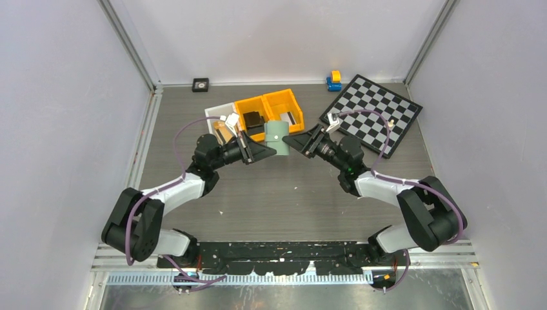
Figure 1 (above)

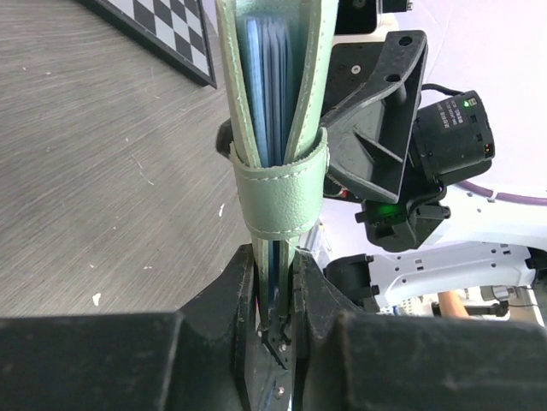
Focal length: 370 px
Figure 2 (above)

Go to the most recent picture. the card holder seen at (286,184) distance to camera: 9.7 centimeters
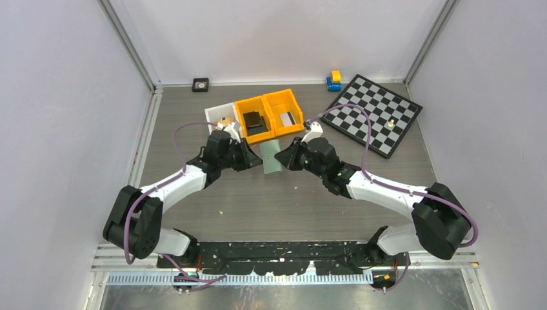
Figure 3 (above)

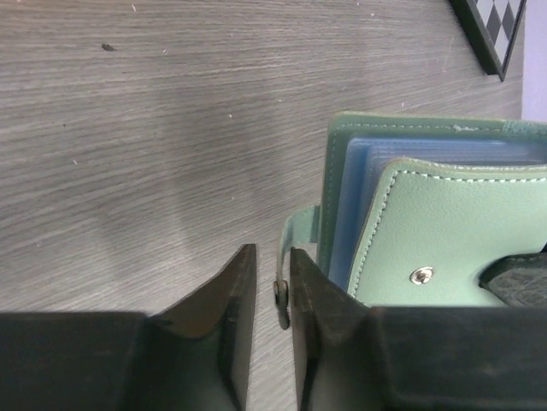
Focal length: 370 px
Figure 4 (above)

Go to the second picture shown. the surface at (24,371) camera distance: 3.1 centimeters
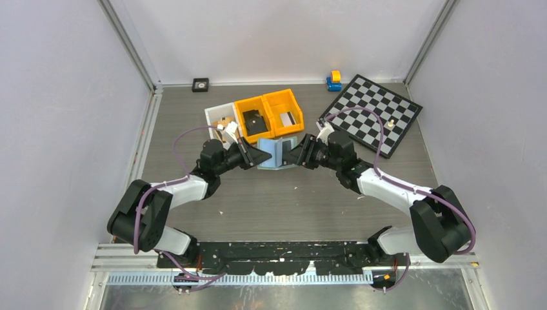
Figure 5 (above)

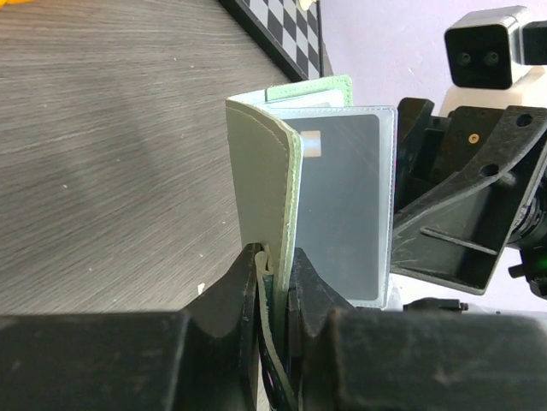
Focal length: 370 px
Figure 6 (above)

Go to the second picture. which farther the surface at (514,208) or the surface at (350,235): The surface at (350,235)
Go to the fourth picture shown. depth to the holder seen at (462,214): 11.2 centimeters
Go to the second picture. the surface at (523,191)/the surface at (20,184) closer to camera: The surface at (20,184)
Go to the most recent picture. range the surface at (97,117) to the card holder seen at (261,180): 18.5 centimeters
